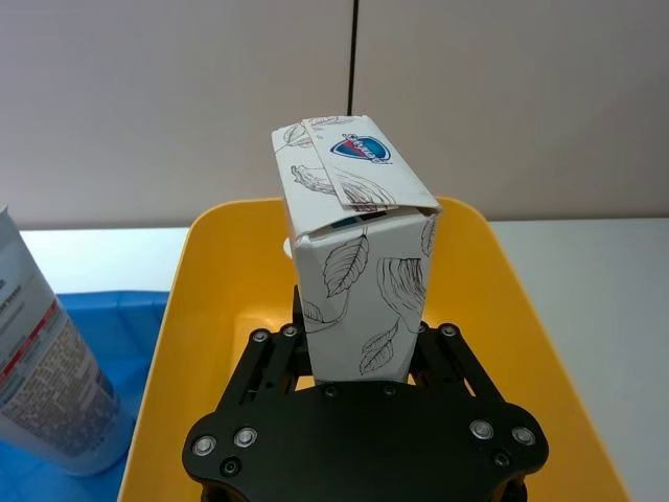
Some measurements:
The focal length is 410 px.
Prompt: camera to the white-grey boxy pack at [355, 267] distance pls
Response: 9.7 cm.

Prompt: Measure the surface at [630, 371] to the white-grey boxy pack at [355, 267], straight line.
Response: 35.5 cm.

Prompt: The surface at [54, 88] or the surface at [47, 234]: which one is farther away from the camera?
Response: The surface at [47, 234].

